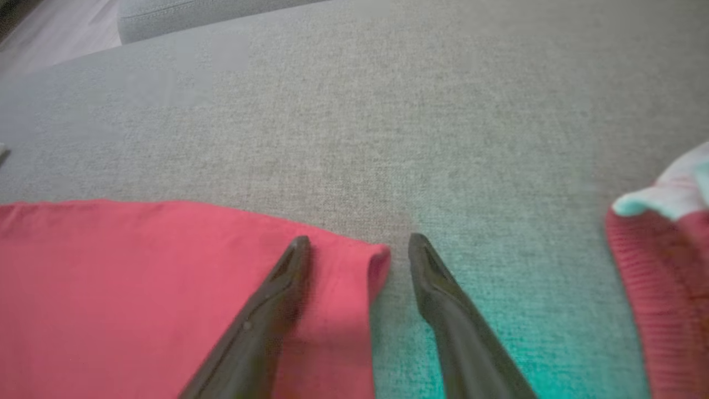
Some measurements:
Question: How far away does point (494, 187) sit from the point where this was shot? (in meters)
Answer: 0.108 meters

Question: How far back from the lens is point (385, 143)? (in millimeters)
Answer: 127 millimeters

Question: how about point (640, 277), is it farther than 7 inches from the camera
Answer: no

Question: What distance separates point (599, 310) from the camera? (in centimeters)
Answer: 8.2 centimeters

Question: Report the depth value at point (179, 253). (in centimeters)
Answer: 11.1 centimeters

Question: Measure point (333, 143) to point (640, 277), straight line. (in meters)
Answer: 0.123 meters

